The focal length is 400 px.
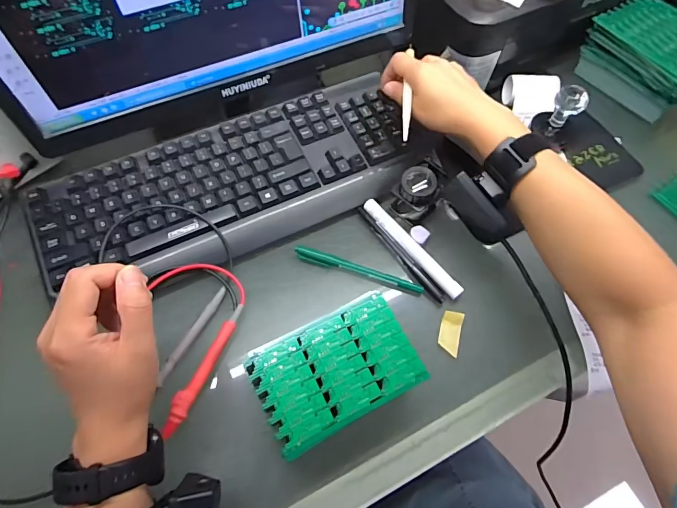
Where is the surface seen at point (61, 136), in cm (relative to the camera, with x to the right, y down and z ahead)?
(-28.4, -12.1, 41.6)

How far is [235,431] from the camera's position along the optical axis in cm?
37.5

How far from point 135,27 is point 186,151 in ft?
0.411

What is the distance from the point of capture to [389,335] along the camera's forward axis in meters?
0.353

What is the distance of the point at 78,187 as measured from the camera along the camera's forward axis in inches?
16.90

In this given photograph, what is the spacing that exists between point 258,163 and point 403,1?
0.828ft

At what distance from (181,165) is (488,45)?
38.3cm

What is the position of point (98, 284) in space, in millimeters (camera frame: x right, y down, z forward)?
(-154, 19, 260)

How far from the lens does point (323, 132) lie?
478 millimetres

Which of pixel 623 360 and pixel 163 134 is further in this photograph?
pixel 163 134

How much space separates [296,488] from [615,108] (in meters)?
0.620

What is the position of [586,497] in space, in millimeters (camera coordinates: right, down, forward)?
(417, 410, 680)

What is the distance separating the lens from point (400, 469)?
35.3cm

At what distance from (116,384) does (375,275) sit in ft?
0.834

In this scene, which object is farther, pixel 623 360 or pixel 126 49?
pixel 126 49

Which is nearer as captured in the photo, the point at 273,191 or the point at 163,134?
the point at 273,191

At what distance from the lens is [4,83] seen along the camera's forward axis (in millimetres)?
359

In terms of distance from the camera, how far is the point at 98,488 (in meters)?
0.256

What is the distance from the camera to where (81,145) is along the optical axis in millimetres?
438

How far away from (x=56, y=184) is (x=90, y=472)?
31.5 centimetres

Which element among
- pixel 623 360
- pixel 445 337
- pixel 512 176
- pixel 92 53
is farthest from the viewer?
pixel 92 53

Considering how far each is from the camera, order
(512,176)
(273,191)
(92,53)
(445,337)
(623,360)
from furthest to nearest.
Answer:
(92,53), (273,191), (445,337), (512,176), (623,360)

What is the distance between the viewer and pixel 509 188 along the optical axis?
371 mm
